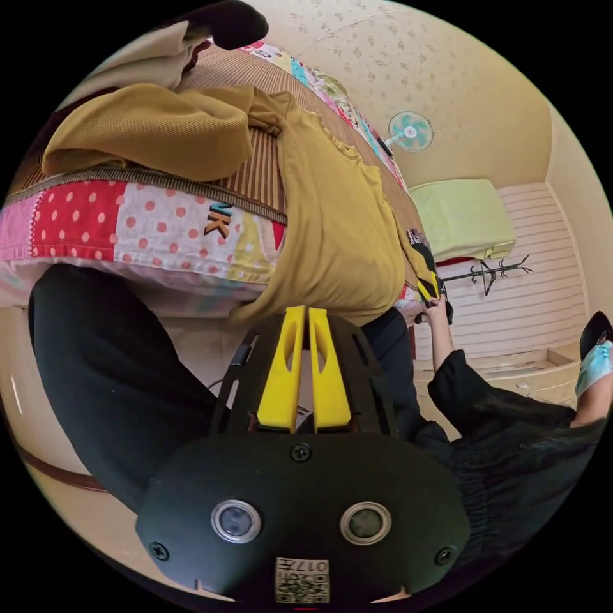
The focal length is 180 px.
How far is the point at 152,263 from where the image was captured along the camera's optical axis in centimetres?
13.0

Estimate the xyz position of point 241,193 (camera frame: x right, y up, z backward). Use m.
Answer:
(-0.073, 0.129, -0.163)

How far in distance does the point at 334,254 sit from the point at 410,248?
69.1cm

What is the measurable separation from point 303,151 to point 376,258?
0.832ft

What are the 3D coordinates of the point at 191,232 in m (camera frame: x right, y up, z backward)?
(-0.112, 0.076, -0.140)

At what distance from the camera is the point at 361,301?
1.298 feet

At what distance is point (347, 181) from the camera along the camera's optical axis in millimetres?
348

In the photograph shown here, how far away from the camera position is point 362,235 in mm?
333

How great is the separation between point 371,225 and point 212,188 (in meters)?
0.35

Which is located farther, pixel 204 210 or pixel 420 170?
pixel 420 170

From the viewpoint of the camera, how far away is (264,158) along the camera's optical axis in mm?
191

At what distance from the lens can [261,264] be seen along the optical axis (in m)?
0.21

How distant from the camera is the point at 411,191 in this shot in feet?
6.01

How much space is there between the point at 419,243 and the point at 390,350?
66.0cm

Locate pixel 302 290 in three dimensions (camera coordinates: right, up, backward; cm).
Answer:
(-0.9, 3.2, -25.7)

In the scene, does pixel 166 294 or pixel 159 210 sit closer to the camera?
pixel 159 210

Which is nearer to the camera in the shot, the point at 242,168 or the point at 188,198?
the point at 188,198

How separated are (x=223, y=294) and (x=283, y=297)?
8.4cm

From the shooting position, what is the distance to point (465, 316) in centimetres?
191.6

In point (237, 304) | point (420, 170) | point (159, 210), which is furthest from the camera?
point (420, 170)

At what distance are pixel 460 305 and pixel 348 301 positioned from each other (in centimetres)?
254.1

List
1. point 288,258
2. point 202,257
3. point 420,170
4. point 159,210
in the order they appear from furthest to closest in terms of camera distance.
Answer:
point 420,170 → point 288,258 → point 202,257 → point 159,210

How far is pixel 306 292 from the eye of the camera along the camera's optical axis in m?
0.26
